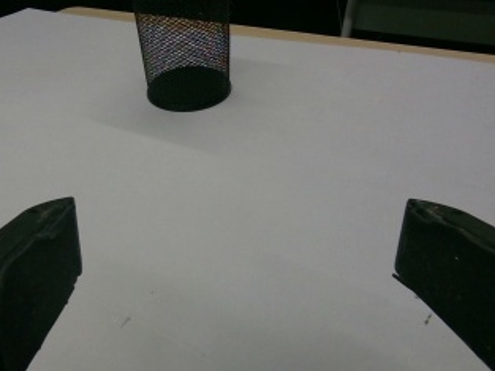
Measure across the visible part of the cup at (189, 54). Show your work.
Physical span ≈ 7.4 cm
Edges: (142, 56), (227, 54)
Apparent span = √((227 - 142)² + (56 - 54)²) = 85 px
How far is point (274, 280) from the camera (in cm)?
18.1
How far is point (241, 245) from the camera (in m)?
0.199
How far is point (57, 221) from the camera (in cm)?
7.2
